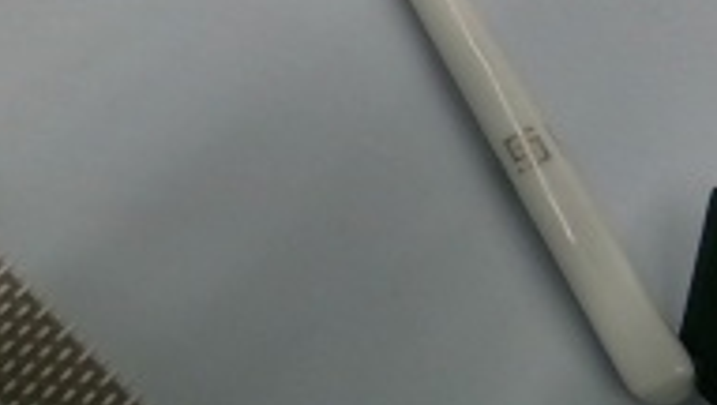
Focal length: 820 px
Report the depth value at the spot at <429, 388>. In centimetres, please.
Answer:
I'd estimate 10.4 cm.
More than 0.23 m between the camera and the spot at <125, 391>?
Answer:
nope
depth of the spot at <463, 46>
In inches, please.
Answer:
It's about 4.8 in away.
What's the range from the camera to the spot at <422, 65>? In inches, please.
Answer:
Roughly 4.7 in.
